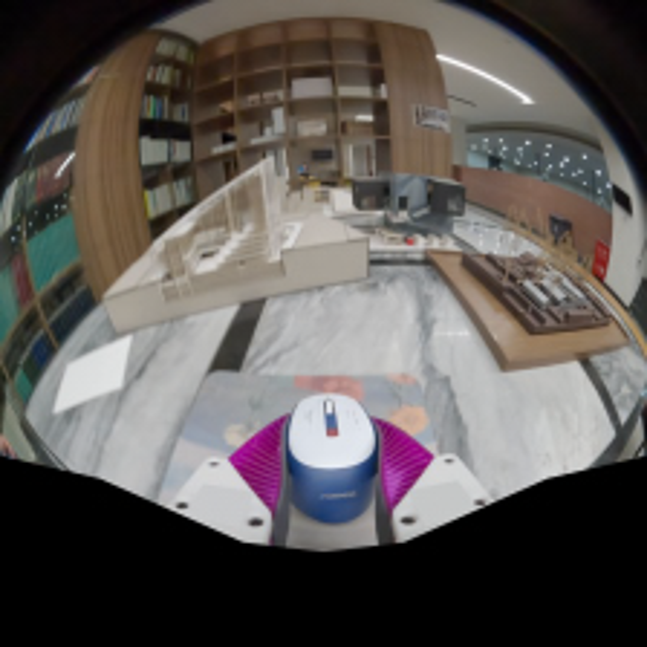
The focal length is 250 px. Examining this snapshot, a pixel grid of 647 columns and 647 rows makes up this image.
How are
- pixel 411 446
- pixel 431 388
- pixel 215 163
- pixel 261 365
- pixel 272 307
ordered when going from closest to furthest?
1. pixel 411 446
2. pixel 431 388
3. pixel 261 365
4. pixel 272 307
5. pixel 215 163

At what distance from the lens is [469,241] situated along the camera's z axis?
2.508 feet

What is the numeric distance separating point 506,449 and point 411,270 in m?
0.438

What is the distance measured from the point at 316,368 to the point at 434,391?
143 mm

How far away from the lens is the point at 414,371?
0.287 m

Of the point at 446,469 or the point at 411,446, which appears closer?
the point at 446,469

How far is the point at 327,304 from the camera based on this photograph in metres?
0.427

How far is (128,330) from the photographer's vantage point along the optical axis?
39.1 cm

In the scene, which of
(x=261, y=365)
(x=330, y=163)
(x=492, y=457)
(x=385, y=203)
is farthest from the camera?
(x=330, y=163)

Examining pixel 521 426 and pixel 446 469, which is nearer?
pixel 446 469

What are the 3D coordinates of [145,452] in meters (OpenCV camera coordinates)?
(-0.194, 0.141, 0.194)

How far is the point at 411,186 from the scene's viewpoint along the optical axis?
59.9 cm

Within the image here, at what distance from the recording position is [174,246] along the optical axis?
35.6cm

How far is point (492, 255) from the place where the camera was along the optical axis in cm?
51.6

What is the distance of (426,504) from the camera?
0.214 ft

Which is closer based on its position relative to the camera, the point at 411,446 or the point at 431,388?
the point at 411,446

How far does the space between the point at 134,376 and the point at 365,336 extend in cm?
35.1

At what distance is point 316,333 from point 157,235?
2.462 m

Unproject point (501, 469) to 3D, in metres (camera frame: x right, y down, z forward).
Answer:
(0.169, 0.140, 0.162)

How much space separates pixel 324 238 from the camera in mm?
465

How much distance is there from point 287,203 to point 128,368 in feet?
4.089

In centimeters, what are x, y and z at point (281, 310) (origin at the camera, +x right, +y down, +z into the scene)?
(-7.1, -2.1, 42.0)

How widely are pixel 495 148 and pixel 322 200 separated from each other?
22.848ft
